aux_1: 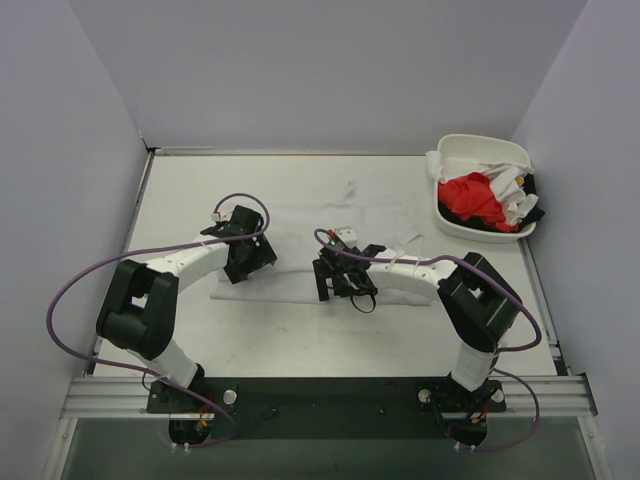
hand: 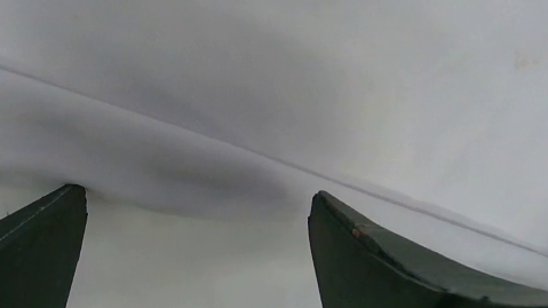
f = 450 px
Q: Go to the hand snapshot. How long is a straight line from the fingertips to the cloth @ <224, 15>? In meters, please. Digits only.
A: 0.060
